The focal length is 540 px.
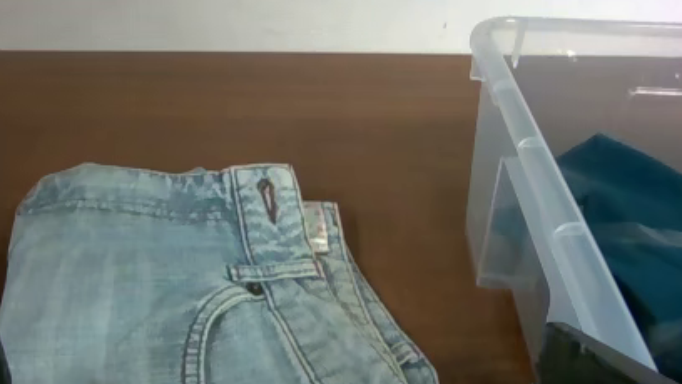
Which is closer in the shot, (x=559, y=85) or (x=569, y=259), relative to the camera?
(x=569, y=259)

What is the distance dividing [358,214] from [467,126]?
0.164 metres

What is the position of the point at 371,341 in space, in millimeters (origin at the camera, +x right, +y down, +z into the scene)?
(14, 72, 270)

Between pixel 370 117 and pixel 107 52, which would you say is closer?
pixel 370 117

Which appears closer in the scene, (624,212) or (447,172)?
(624,212)

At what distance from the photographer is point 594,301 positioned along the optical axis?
0.516ft

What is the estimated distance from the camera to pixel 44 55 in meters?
0.588

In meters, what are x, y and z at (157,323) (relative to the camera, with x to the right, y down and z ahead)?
(-0.089, 0.064, 0.258)

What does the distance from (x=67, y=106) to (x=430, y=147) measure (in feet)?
1.131

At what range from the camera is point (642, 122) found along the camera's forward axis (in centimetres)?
35.4

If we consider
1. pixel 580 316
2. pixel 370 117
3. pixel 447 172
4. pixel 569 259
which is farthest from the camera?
pixel 370 117

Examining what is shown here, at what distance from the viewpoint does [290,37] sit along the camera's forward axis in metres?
0.607

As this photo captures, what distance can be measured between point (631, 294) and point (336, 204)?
17.8cm

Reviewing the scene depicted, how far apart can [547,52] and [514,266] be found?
0.421 ft

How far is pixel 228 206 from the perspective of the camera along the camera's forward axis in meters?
0.321

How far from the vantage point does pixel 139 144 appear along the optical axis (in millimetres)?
451

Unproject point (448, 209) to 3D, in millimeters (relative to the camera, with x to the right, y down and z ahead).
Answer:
(76, 12, 403)

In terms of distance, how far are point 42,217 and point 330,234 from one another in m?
0.170

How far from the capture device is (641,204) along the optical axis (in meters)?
0.302

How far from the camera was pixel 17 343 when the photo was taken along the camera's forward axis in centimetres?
23.8

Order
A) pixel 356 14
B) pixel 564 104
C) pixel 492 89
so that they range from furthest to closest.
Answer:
1. pixel 356 14
2. pixel 564 104
3. pixel 492 89

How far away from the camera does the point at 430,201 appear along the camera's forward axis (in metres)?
0.409

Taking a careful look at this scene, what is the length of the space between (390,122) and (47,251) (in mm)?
315
